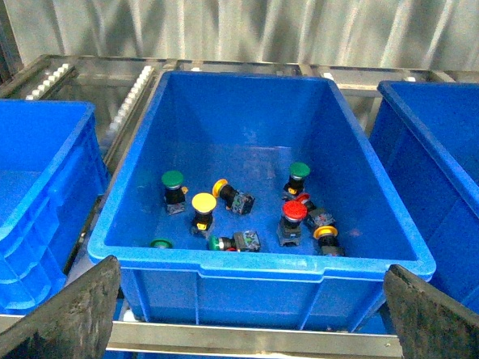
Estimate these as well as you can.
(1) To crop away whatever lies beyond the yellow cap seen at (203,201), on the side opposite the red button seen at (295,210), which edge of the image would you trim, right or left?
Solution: Left.
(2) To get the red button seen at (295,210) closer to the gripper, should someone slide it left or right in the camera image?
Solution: Left.
